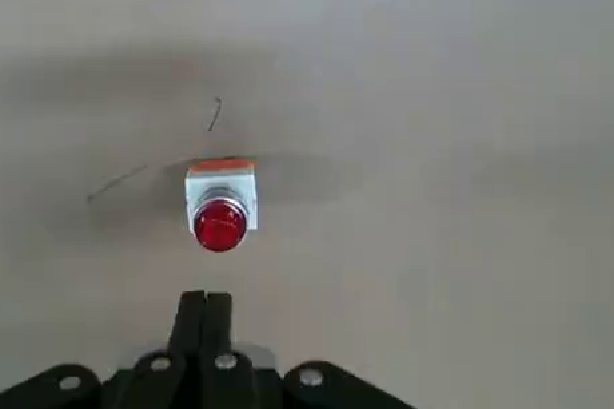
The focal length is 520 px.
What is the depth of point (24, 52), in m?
0.30
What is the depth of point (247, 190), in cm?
27.7
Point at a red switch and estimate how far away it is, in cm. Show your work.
Location: (219, 207)
Opposite edges: (194, 225), (247, 225)
Apparent span = 247 − 194 = 53 px
Real span ≈ 2.5 cm
Distance from the camera = focal length × real span / apparent span = 520 × 2.5 / 53 = 24.5 cm
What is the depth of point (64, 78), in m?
0.30
